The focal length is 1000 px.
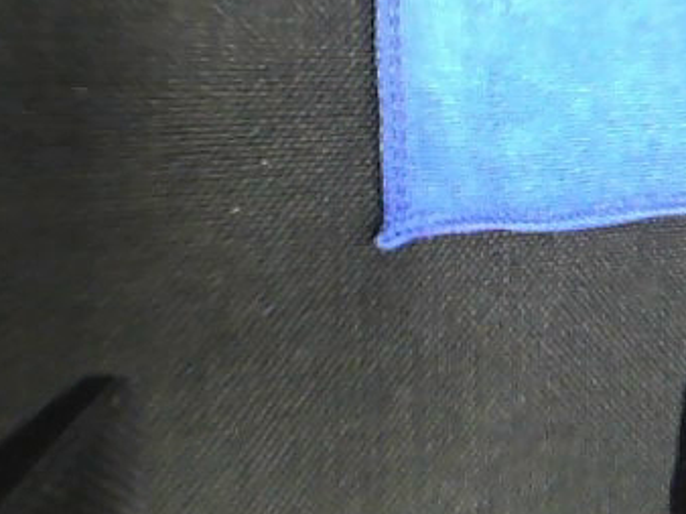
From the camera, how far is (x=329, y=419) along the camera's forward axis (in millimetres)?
212

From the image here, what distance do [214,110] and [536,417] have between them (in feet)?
0.341

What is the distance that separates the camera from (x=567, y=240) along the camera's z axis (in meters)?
0.233

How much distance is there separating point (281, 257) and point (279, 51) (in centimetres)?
4.1

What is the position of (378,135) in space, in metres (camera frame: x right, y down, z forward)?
(0.007, -0.026, 0.209)

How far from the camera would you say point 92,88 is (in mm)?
184

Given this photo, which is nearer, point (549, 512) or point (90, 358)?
point (90, 358)

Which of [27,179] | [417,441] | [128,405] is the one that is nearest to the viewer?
[128,405]

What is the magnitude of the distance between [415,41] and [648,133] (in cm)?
6.8

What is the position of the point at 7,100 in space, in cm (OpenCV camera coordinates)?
(-5.9, -2.8, 17.9)

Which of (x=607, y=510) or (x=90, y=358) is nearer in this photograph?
(x=90, y=358)

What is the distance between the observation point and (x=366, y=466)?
217 mm

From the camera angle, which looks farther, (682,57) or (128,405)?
(682,57)

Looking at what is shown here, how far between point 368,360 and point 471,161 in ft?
0.160

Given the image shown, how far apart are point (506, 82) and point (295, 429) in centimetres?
8.8

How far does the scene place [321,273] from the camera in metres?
0.207

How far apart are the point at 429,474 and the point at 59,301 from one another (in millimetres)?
89

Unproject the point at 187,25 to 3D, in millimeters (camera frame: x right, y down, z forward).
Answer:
(-30, -44, 190)

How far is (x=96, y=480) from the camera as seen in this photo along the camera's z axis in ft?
0.351

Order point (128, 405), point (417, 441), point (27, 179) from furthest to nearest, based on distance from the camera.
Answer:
point (417, 441) > point (27, 179) > point (128, 405)

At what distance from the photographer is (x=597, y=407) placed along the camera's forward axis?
24.2 centimetres

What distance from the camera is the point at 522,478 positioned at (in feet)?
0.769

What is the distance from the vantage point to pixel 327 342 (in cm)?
21.0
